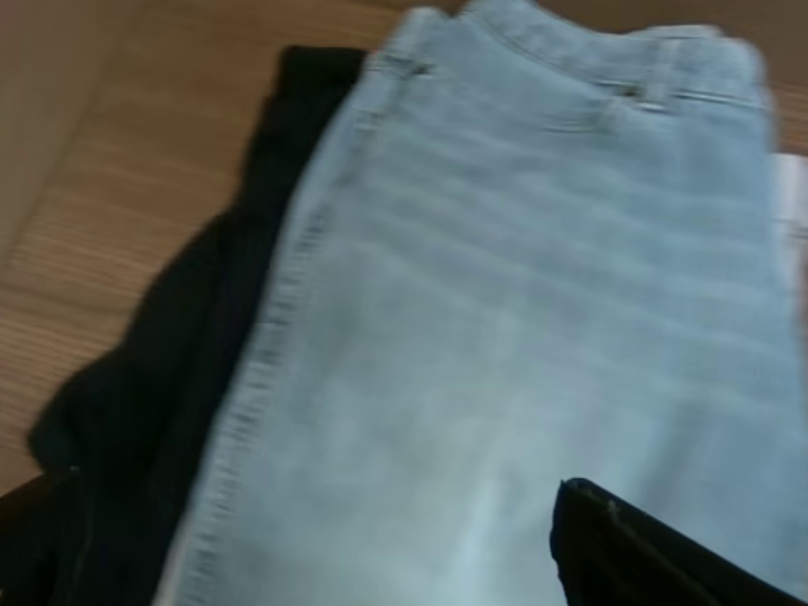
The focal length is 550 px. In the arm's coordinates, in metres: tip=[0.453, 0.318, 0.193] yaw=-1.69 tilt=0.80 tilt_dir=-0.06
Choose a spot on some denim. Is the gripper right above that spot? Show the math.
Denim: pixel (527, 330)
Spot straight below the gripper: (343, 499)
Gap right in the image ≈ 0.077 m
Gap up in the image ≈ 0.066 m
Image right, in the arm's axes = (cos(yaw), sin(yaw)) = (cos(-1.69), sin(-1.69)) = (-0.119, -0.993)
Image up, in the arm's axes = (-sin(yaw), cos(yaw)) = (0.993, -0.119)
Move = gap right × image right + gap up × image up = 0.077 × (-0.119, -0.993) + 0.066 × (0.993, -0.119) = (0.056, -0.084) m
New position = tip + move = (0.453, 0.318) + (0.056, -0.084) = (0.509, 0.234) m
Distance to move = √(0.056² + (-0.084)²) = 0.101 m
Lined up (within 0.02 m)? 0.101 ≥ 0.02, so no
